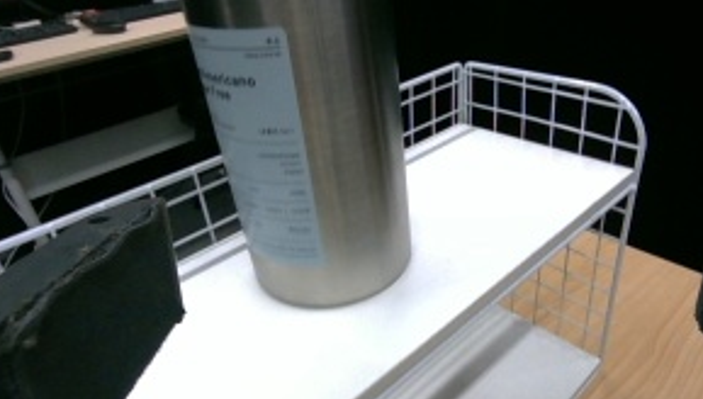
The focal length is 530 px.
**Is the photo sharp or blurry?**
Slightly blurry

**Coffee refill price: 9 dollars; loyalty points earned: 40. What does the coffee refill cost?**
The coffee refill costs 9 dollars.

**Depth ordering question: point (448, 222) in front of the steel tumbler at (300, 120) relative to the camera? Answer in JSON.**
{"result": false}

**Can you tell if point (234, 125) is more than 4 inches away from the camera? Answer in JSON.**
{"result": true}

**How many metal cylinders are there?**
Just one

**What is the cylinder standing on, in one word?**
Shelf

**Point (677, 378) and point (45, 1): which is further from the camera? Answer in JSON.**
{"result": "point (45, 1)"}

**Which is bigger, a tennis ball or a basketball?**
A basketball

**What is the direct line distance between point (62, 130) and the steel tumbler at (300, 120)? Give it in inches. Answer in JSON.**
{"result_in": 83.5}

